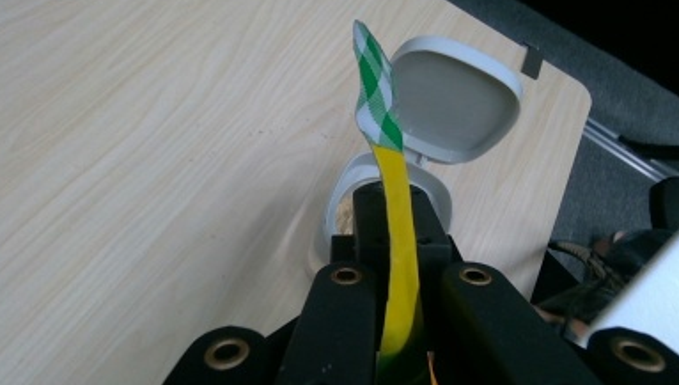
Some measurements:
Is the point at (7, 329) at a shallower depth than the point at (511, 172)? Yes or no? Answer: Yes.
Say whether the point at (96, 252) is located less than 0.7 metres from the camera that shot this. Yes or no? Answer: Yes.
Work out how far the point at (412, 327) is from the camera's viewpoint. Round it. Answer: 0.07 metres.
Looking at this photo, what's the depth of the point at (624, 103)? Round it. Answer: 1.36 metres.
What's the depth to the point at (89, 194)? Round it. Answer: 0.30 metres.
From where this photo was taken, how far away is the point at (250, 165)? Round it. Answer: 0.33 metres.
